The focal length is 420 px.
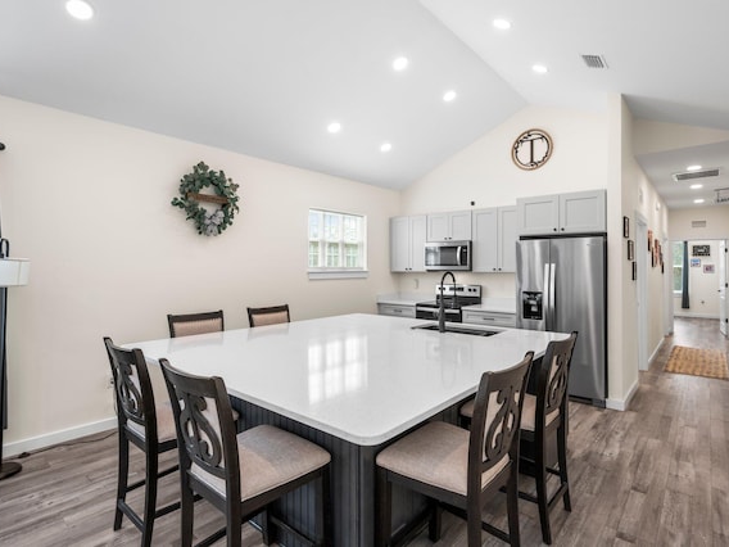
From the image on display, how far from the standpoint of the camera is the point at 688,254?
34.9 feet

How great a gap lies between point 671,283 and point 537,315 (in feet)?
20.4

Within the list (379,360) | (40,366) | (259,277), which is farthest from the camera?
(259,277)

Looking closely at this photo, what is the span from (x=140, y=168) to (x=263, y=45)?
1.55 m

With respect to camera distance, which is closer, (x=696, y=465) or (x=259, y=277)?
(x=696, y=465)

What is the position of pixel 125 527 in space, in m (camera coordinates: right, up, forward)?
(-1.27, -1.34, 2.24)

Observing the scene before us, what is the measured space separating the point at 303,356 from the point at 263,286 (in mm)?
2668

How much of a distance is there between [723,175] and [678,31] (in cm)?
387

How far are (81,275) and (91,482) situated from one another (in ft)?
5.20

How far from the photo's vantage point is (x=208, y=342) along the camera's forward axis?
106 inches

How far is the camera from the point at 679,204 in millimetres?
7922

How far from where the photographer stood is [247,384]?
5.63ft

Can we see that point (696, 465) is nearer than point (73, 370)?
Yes

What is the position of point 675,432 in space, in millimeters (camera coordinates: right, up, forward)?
(2579, -1313, 3435)

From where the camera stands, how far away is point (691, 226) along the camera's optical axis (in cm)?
857

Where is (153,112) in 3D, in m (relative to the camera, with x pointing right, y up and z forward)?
(-1.79, 1.37, 3.60)

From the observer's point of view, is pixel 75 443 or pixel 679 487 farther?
pixel 75 443

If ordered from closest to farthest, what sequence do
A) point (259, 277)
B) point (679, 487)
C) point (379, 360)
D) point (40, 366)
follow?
point (379, 360) → point (679, 487) → point (40, 366) → point (259, 277)

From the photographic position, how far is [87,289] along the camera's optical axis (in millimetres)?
3450

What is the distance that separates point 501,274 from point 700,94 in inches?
109

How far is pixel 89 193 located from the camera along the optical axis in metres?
3.46

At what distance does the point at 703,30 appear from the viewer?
2467 mm

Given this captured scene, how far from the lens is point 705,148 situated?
4.18 m
